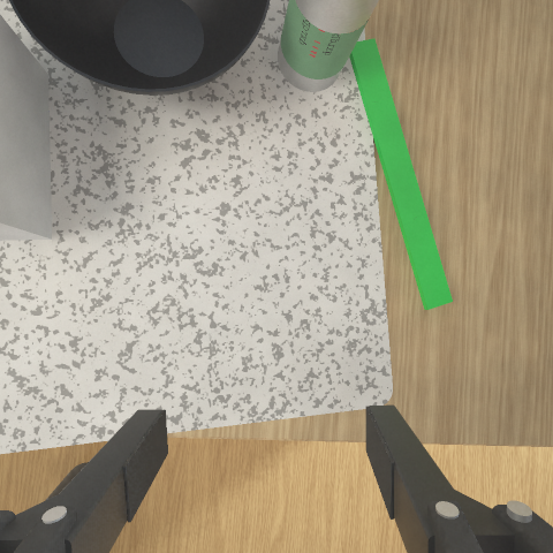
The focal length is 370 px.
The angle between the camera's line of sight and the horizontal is 82 deg.
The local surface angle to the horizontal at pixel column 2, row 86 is 90 deg.
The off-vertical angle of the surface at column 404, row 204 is 90 deg.
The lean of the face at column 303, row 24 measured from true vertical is 0 deg.
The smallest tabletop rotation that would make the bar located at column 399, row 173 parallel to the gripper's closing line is 75 deg.
